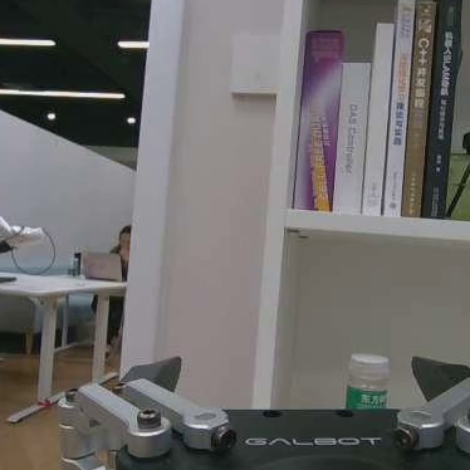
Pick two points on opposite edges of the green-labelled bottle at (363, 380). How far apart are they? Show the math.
True size ≈ 3.9 cm
Endpoints: (349, 380), (388, 382)
Size in pixels = sqrt((388 - 349)^2 + (382 - 380)^2) = 39 px
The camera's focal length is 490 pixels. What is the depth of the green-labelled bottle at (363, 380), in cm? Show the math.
Depth = focal length * true size / size in pixels = 490 * 3.9 / 39 = 49.0 cm
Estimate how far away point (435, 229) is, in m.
0.465
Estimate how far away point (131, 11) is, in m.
5.652
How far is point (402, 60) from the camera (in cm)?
51.9
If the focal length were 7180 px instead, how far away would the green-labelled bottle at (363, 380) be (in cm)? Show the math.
Depth = focal length * true size / size in pixels = 7180 * 3.9 / 39 = 718.0 cm
